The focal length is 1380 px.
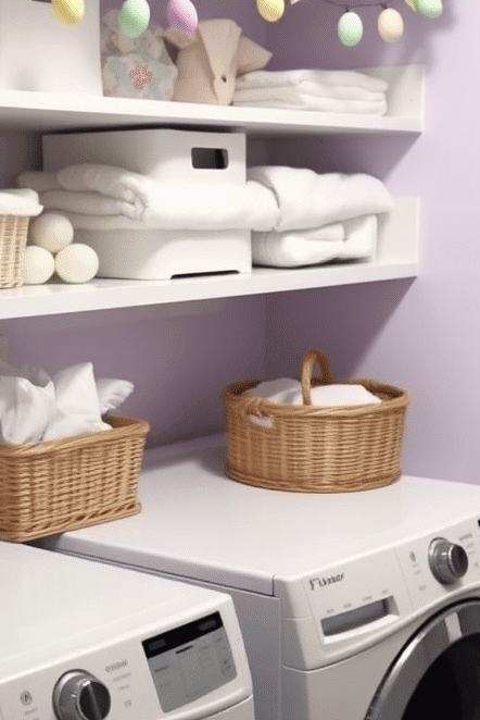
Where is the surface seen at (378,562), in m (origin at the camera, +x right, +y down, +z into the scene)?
(0.21, 0.31, 2.14)

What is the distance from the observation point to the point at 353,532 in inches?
89.1

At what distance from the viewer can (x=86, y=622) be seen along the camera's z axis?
1775 millimetres

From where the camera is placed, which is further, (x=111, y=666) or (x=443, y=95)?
(x=443, y=95)

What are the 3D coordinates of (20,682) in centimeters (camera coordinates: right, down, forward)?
(-26, 38, 158)

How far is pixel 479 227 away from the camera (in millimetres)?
2818

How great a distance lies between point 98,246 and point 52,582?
0.66m

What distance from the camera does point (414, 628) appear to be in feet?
7.15

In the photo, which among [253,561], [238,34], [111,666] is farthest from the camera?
[238,34]

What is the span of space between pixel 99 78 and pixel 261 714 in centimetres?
101

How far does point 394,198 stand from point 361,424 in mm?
598

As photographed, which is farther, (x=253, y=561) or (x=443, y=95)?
(x=443, y=95)

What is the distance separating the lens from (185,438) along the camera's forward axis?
2.95 metres

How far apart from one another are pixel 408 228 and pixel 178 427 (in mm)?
634

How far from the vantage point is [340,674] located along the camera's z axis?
202 cm

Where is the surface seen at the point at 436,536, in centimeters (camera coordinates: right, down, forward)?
(32, 29, 228)

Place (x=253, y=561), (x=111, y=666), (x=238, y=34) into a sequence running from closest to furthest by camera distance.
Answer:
(x=111, y=666) → (x=253, y=561) → (x=238, y=34)

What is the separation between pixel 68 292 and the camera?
211cm

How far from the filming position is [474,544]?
236 centimetres

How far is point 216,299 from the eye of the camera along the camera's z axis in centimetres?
295

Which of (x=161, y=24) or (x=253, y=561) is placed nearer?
(x=253, y=561)

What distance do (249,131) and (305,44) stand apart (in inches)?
12.8

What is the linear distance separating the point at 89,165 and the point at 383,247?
0.84m
